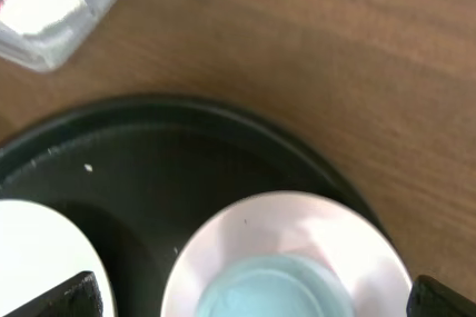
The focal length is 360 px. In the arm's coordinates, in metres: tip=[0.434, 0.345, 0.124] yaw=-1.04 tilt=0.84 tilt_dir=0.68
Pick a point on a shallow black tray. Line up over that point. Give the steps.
Shallow black tray: at (181, 155)
Going straight down, the gripper lands at: (286, 304)
Error right in the image ≈ -0.073 m
Error up in the image ≈ 0.101 m
Image right, in the arm's axes = (cos(yaw), sin(yaw)) = (cos(-1.04), sin(-1.04)) = (0.506, -0.862)
Image up, in the arm's axes = (-sin(yaw), cos(yaw)) = (0.862, 0.506)
Move = error right × image right + error up × image up = -0.073 × (0.506, -0.862) + 0.101 × (0.862, 0.506) = (0.050, 0.114) m
Target = tip + move = (0.434, 0.345) + (0.050, 0.114) = (0.484, 0.459) m
Length of the move = √(0.050² + 0.114²) = 0.124 m
Lined up already (within 0.02 m)? 0.124 ≥ 0.02, so no
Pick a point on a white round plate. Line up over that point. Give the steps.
White round plate: at (3, 249)
Going straight down, the gripper lands at: (286, 304)
Error right in the image ≈ -0.202 m
Error up in the image ≈ 0.035 m
Image right, in the arm's axes = (cos(yaw), sin(yaw)) = (cos(-1.04), sin(-1.04)) = (0.506, -0.862)
Image up, in the arm's axes = (-sin(yaw), cos(yaw)) = (0.862, 0.506)
Move = error right × image right + error up × image up = -0.202 × (0.506, -0.862) + 0.035 × (0.862, 0.506) = (-0.072, 0.192) m
Target = tip + move = (0.434, 0.345) + (-0.072, 0.192) = (0.362, 0.537) m
Length of the move = √((-0.072)² + 0.192²) = 0.205 m
Lined up already (within 0.02 m)? 0.205 ≥ 0.02, so no
